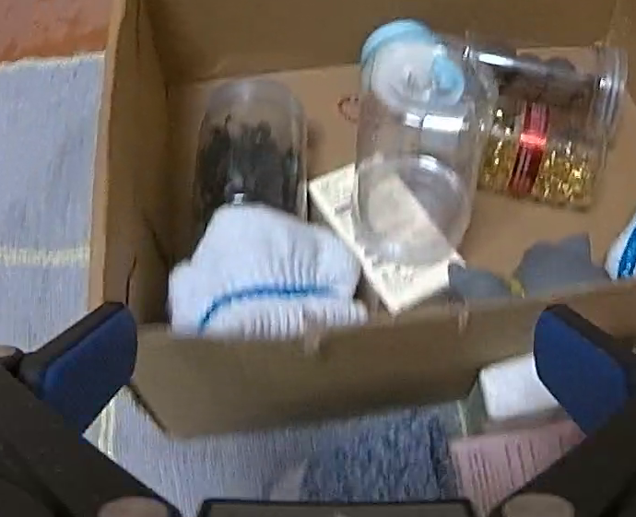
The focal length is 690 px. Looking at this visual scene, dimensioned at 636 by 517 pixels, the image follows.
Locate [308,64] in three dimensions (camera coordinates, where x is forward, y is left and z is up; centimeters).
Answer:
(39.4, 0.6, 11.4)

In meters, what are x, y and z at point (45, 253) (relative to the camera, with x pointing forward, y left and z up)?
(0.333, 0.139, -0.001)

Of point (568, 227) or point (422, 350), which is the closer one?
point (422, 350)

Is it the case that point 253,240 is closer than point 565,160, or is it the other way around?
point 253,240

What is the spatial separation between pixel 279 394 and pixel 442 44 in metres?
0.21

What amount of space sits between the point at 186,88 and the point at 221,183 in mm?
118

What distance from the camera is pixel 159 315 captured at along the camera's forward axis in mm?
269

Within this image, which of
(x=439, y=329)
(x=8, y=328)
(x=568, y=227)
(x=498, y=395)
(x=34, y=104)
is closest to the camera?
(x=439, y=329)

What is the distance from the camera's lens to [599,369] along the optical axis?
114mm

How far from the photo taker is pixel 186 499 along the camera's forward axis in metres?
0.27

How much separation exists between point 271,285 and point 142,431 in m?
0.10

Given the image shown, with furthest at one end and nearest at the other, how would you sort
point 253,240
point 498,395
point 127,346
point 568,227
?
point 568,227
point 253,240
point 498,395
point 127,346

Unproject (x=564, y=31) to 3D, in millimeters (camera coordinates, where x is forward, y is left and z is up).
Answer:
(395, -156, 139)

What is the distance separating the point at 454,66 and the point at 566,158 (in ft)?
0.25

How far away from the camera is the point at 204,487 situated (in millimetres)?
274

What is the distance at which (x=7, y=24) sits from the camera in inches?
17.33

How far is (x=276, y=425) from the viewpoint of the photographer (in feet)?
0.90

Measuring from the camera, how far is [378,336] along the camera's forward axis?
19.9 cm

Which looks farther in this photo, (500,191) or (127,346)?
(500,191)

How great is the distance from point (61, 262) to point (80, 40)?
0.18 metres

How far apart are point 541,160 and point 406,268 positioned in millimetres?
87

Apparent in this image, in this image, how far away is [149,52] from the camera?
1.099 ft

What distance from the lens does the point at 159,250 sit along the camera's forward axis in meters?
0.29
